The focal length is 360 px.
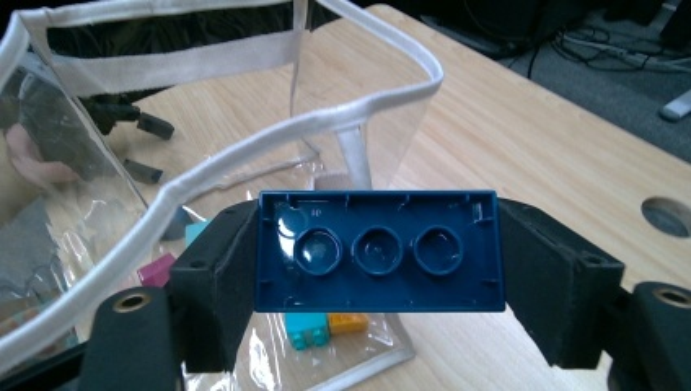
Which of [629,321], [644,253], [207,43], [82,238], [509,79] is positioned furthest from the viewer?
[509,79]

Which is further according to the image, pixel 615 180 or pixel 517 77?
pixel 517 77

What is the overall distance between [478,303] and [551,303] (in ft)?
0.062

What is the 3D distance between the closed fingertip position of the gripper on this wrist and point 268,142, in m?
0.069

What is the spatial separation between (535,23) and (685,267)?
1467 millimetres

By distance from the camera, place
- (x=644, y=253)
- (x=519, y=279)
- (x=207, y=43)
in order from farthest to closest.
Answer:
(x=644, y=253)
(x=207, y=43)
(x=519, y=279)

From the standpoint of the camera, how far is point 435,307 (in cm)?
8.7

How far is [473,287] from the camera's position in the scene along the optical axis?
0.294 ft

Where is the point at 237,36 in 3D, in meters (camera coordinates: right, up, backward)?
(-0.084, 0.125, -0.276)

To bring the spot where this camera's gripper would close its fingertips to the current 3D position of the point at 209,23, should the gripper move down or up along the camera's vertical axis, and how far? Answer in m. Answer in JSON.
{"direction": "up", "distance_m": 0.135}

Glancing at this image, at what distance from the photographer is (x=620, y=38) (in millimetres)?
1661

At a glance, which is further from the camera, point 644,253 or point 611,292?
point 644,253

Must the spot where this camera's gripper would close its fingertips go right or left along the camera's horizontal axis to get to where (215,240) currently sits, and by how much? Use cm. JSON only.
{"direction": "left", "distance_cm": 3.6}

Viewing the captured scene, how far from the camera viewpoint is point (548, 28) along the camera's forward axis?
154.1 centimetres

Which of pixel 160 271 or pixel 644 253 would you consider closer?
pixel 160 271

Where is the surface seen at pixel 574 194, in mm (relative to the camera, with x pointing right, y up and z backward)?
(241, 1, -370)

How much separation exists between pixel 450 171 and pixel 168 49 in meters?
0.298

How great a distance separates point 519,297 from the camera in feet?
0.276

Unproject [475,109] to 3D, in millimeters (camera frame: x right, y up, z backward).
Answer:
(169, 112, -460)

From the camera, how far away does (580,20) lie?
175.3cm

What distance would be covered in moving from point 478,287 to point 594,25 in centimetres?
222.1

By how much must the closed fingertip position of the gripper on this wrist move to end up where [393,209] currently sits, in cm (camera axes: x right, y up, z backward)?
(0.4, 0.3, 1.9)

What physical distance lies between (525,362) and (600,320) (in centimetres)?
25.2

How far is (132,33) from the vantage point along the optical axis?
254 millimetres

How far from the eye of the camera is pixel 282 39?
0.279 meters

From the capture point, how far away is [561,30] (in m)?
1.677

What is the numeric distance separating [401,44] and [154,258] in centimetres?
30.1
